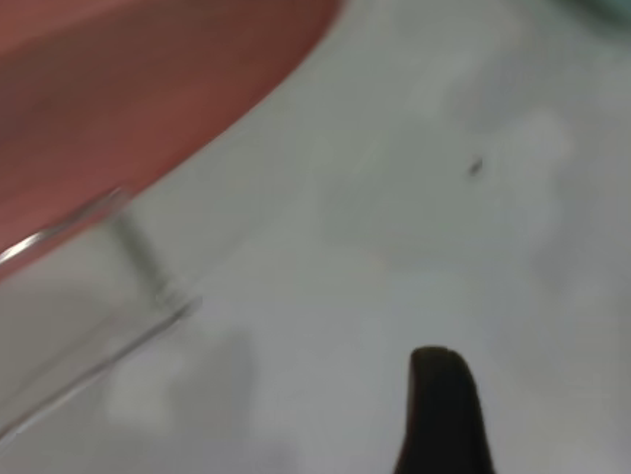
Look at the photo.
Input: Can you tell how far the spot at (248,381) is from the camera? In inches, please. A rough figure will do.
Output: around 14in
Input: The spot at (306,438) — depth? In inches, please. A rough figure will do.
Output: around 14in
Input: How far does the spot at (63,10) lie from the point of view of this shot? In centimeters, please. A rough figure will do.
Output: around 15cm
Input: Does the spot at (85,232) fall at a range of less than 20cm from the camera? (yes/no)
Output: no
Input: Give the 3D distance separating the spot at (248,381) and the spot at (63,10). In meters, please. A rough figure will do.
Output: around 0.22m
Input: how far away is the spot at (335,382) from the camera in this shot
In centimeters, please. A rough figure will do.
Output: around 36cm
